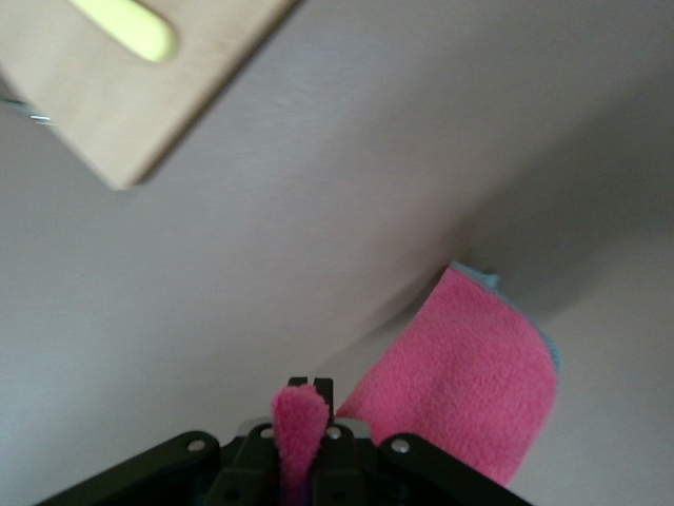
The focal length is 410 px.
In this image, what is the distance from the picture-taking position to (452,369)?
155 mm

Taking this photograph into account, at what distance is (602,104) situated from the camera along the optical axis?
0.211m

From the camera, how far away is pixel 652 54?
201 millimetres

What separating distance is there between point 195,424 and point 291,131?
0.817 ft

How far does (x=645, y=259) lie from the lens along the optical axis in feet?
0.770

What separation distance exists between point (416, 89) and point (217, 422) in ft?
0.943

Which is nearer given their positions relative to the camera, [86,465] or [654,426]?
[654,426]

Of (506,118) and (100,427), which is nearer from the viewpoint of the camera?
(506,118)

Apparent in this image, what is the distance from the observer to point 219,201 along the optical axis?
263 millimetres

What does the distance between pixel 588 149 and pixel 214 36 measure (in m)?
0.212

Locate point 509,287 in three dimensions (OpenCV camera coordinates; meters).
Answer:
(0.106, 0.020, 0.253)

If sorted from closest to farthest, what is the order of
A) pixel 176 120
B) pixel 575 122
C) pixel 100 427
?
pixel 575 122, pixel 176 120, pixel 100 427

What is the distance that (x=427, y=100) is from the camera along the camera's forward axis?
22.3 centimetres

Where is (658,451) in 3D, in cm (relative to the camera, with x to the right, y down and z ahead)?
(21.8, 13.5, 27.7)

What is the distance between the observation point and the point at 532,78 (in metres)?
0.212

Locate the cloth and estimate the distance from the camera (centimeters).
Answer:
[297, 422], 11.1 centimeters

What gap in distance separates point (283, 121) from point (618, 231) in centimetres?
20.3

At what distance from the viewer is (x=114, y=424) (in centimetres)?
34.9
